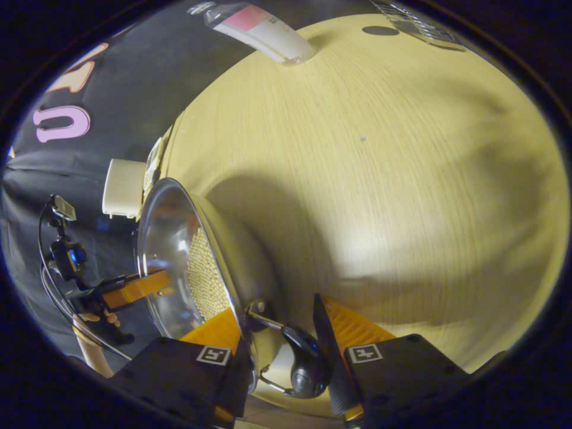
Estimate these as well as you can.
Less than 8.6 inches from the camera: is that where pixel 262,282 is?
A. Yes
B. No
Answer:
A
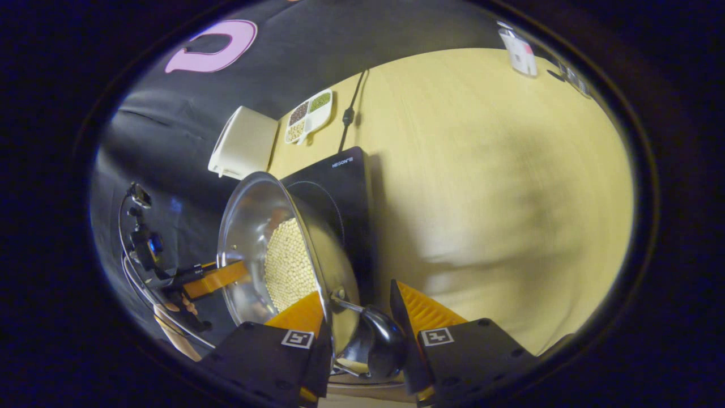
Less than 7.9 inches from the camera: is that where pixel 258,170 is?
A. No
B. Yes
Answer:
A
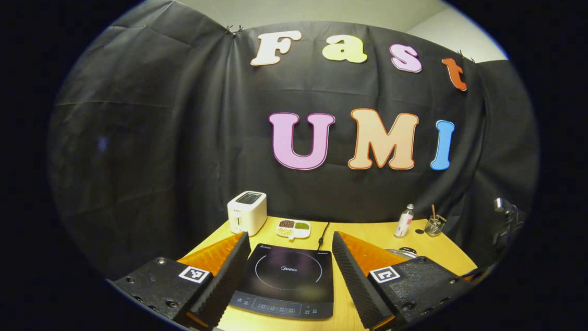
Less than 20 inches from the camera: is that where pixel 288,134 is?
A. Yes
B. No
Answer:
B
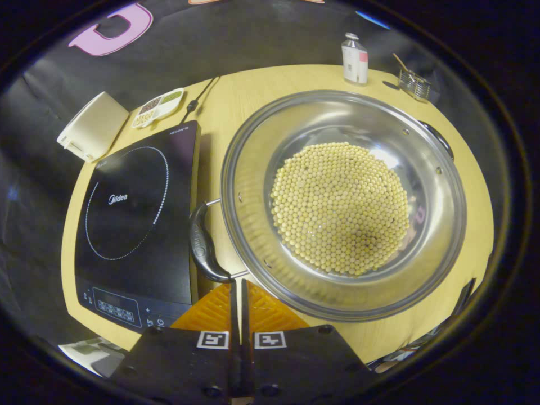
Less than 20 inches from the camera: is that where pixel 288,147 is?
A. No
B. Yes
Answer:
B
